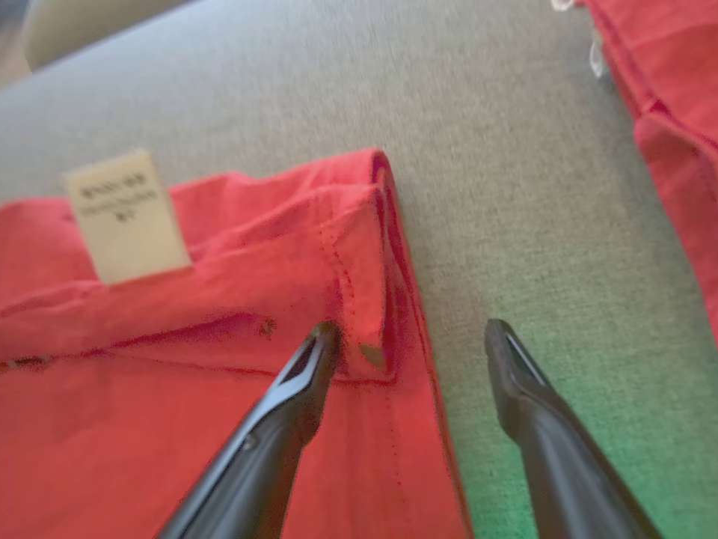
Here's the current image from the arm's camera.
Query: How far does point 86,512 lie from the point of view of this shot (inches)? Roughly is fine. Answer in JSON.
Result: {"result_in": 5}
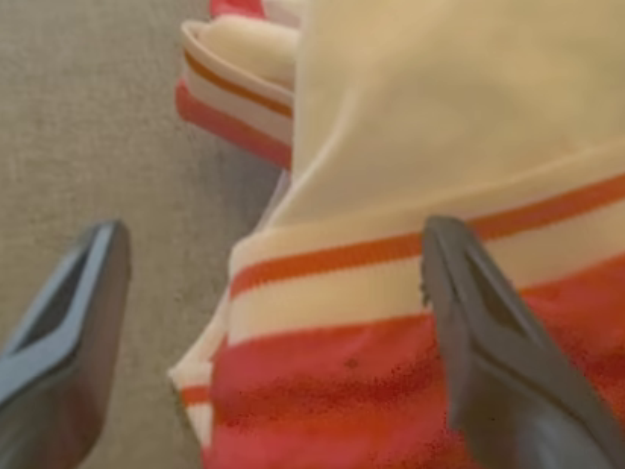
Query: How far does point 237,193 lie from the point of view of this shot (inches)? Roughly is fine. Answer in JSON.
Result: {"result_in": 7}
